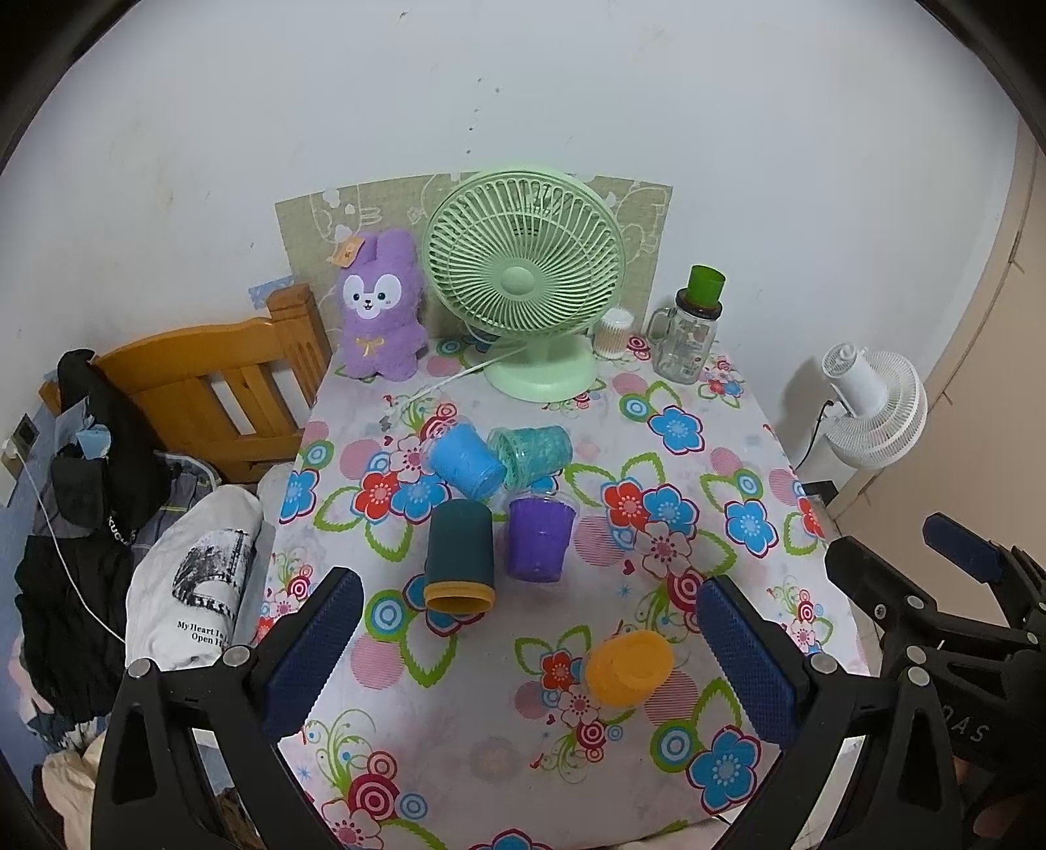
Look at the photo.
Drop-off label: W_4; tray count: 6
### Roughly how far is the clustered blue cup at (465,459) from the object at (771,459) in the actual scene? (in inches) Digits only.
17.3

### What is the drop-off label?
The drop-off label is W_4.

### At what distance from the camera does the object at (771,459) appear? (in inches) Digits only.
20.5

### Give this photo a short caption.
A gripper reaches over a flower-patterned tablecloth with colorful cups, a green fan and a purple plush toy.

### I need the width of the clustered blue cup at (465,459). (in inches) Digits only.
3.4

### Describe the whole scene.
A table with a bright floral cloth stands against a pale wall, holding several colorful cups, a green fan, a purple plush toy and a glass jar mug with a green item on top. Clothes and a wooden bed frame are on the left, and a small white fan is on the right. Dark gripper jaws with blue pads reach in from the bottom.

